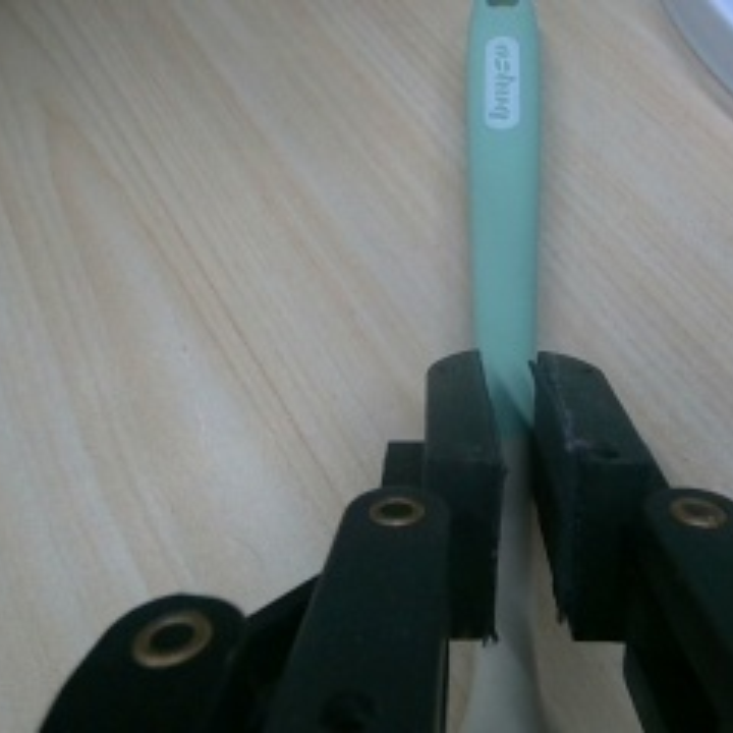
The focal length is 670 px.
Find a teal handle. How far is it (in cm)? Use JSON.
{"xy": [502, 96], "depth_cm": 11.7}
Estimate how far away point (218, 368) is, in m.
0.128
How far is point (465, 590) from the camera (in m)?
0.075
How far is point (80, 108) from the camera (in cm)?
15.7
